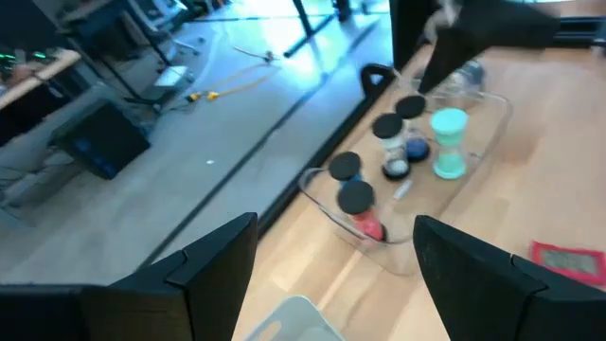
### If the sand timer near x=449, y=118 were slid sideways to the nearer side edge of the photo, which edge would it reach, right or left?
Right

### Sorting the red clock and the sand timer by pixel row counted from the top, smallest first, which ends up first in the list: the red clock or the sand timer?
The sand timer

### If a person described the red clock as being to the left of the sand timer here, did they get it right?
No

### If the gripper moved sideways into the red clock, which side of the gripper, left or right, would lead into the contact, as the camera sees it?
Right

